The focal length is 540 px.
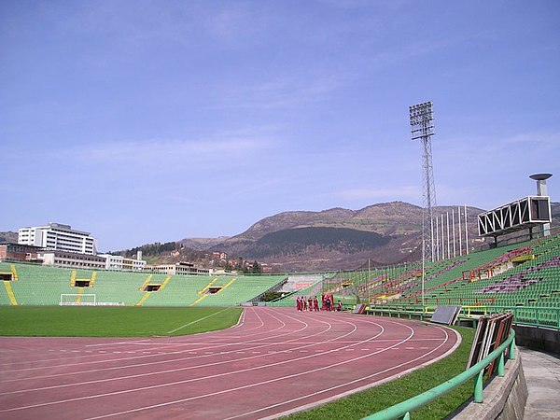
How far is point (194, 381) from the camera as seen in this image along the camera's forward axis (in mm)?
9883

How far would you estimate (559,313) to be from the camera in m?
13.8

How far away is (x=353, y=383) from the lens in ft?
30.8

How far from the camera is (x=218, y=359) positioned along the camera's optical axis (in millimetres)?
13086

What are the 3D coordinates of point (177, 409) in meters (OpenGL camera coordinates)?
(-1.42, -2.78, -7.50)

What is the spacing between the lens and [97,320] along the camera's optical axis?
3162cm

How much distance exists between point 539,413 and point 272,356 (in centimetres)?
770

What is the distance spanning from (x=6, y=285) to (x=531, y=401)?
7138 cm

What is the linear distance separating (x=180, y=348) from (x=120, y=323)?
14.5 m

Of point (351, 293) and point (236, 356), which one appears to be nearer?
point (236, 356)

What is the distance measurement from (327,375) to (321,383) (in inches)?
34.3

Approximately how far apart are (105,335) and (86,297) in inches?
2048

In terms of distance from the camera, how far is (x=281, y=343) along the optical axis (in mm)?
17578

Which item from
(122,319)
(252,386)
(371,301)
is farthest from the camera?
(371,301)

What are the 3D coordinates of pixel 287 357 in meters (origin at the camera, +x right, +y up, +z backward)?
(0.17, -3.67, -13.42)

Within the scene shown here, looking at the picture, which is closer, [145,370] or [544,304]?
[145,370]

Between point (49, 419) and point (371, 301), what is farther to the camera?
point (371, 301)

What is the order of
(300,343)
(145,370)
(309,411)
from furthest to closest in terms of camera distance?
(300,343) > (145,370) > (309,411)

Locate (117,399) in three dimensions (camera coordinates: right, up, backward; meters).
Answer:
(-2.49, -2.91, -8.23)

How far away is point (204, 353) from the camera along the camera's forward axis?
14578 millimetres

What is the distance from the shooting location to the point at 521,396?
7301 mm

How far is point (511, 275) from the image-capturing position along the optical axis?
111 feet

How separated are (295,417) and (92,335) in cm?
1671
